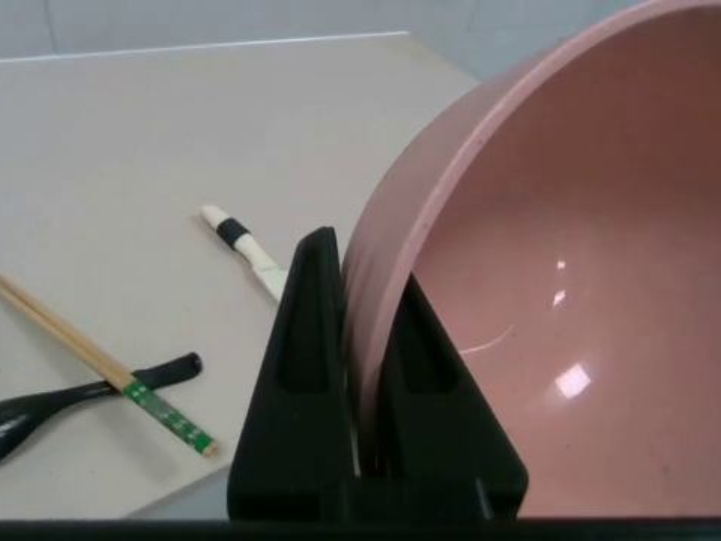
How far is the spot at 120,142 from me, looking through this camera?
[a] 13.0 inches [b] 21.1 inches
b
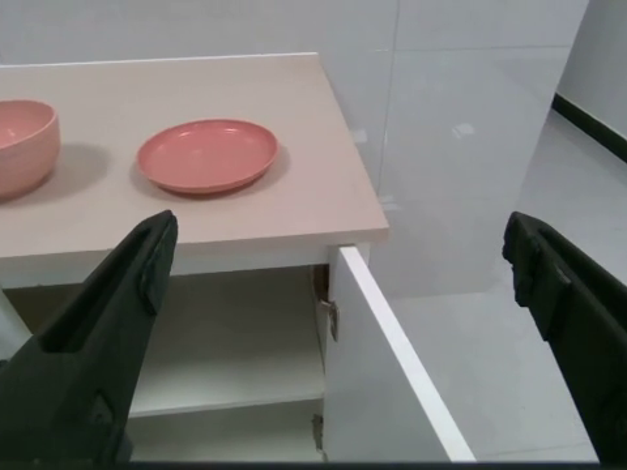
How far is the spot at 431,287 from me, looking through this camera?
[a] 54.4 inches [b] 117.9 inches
a
